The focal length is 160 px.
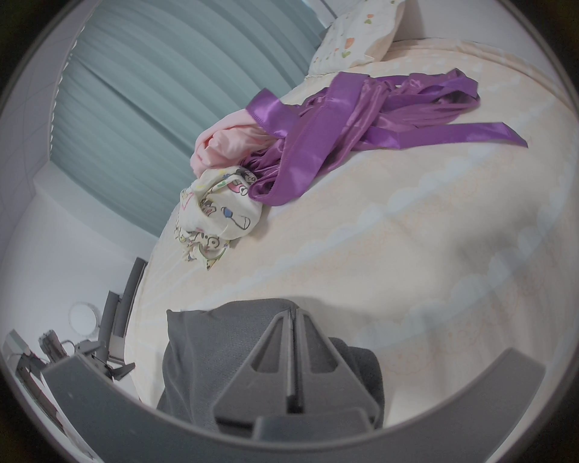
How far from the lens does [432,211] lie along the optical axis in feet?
0.270

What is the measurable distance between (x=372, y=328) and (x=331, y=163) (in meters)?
0.159

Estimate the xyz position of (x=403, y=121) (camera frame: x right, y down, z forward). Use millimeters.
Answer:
(113, -109, 112)

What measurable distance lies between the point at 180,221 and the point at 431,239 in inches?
9.03

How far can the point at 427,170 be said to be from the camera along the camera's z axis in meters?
0.095

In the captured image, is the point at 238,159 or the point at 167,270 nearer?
the point at 238,159

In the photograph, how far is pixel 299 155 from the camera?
16.0 centimetres

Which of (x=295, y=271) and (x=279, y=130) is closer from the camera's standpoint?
(x=295, y=271)

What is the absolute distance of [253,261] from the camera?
172 mm

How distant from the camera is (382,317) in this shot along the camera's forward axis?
0.248 ft

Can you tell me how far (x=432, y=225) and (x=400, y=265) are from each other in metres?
0.034

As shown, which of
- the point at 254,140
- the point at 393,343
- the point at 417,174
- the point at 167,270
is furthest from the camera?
the point at 167,270

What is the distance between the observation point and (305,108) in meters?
0.167

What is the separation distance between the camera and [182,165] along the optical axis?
137.0 centimetres

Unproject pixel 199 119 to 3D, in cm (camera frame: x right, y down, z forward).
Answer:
(-78.6, -98.7, 107.1)

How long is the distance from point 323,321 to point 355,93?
0.224 metres

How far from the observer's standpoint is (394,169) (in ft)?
0.380

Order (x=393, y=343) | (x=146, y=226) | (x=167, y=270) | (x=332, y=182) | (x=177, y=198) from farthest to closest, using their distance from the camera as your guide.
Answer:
(x=146, y=226) → (x=177, y=198) → (x=167, y=270) → (x=332, y=182) → (x=393, y=343)

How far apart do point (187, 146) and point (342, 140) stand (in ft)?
5.489

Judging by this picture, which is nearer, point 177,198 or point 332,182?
point 332,182

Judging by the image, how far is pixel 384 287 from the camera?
0.083 metres

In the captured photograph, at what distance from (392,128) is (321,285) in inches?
6.31

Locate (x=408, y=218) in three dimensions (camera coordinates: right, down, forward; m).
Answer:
(0.082, -0.010, 0.092)
